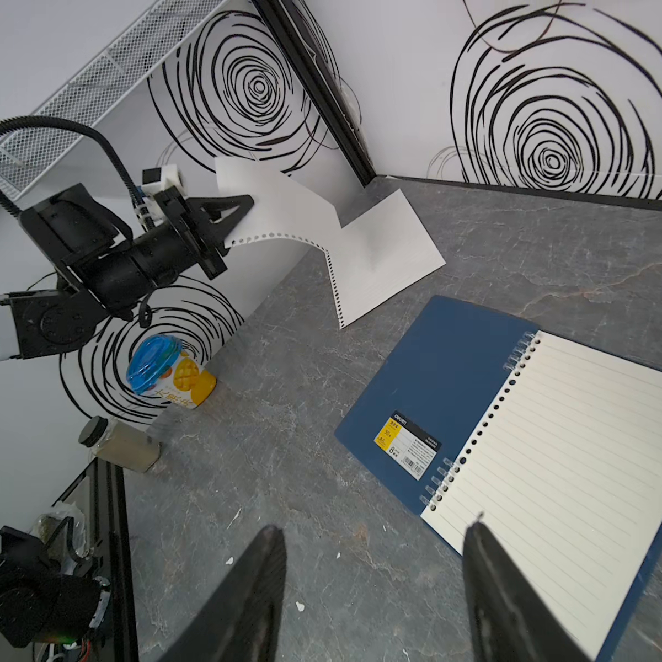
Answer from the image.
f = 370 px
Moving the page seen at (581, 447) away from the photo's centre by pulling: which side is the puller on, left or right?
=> right
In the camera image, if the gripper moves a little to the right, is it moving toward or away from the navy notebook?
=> toward
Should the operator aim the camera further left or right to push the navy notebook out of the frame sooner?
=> left
